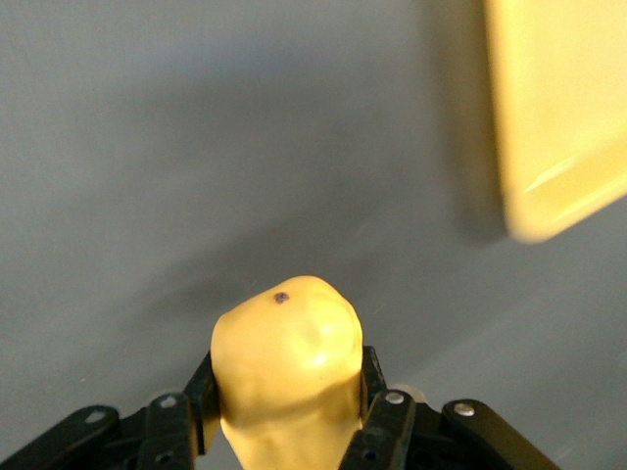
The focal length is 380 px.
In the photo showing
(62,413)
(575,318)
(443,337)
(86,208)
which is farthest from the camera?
(575,318)

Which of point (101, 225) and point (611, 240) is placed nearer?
point (101, 225)

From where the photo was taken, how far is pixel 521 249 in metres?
0.295

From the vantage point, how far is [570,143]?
26.3cm

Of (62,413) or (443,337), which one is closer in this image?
(62,413)

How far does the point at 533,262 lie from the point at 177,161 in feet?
0.914

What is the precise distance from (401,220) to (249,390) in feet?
0.493

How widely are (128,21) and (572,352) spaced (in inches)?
18.16

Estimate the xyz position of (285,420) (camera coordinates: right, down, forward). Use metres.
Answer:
(-0.011, 0.063, 0.131)

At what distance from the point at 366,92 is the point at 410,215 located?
83 mm

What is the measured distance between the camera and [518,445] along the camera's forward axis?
0.304ft

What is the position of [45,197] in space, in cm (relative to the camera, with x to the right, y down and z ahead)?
(-12.1, -1.9, 16.8)

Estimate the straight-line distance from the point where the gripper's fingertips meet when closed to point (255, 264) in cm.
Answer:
7.6

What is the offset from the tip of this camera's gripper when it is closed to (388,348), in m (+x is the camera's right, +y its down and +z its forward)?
(0.065, 0.020, 0.122)

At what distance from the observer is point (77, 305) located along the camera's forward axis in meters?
0.192

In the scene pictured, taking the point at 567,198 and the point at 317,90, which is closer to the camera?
the point at 317,90

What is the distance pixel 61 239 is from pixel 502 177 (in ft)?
0.859

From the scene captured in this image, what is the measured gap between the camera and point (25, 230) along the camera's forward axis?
0.170m

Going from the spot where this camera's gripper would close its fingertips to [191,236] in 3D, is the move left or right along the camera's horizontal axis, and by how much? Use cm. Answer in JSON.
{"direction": "left", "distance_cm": 5.5}

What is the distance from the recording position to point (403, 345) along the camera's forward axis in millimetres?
292

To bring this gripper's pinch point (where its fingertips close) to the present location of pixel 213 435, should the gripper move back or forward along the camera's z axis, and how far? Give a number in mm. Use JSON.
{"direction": "back", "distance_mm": 26}

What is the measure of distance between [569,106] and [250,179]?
0.215 m

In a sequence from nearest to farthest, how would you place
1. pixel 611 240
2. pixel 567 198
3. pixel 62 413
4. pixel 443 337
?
pixel 62 413 < pixel 567 198 < pixel 443 337 < pixel 611 240

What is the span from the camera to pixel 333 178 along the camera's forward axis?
21.4 cm

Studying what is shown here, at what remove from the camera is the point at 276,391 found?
128 millimetres

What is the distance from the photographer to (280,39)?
17.5 cm

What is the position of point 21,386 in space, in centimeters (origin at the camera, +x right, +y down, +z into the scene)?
(-15.6, 7.8, 19.9)
